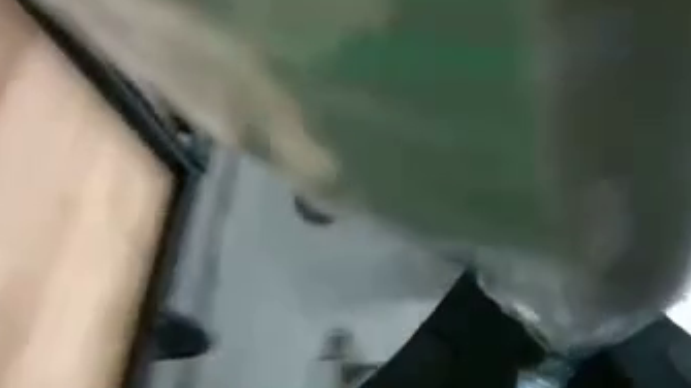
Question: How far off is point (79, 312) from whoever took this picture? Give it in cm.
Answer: 53.4 centimeters or so.

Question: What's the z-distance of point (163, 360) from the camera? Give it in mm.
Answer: 602 millimeters from the camera.

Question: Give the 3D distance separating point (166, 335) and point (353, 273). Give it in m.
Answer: I'd say 3.403 meters.

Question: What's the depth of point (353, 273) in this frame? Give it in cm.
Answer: It's roughly 397.4 centimeters from the lens.

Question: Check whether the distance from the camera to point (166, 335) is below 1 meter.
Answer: yes

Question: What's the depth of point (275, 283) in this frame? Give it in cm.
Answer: I'd estimate 298.6 centimeters.

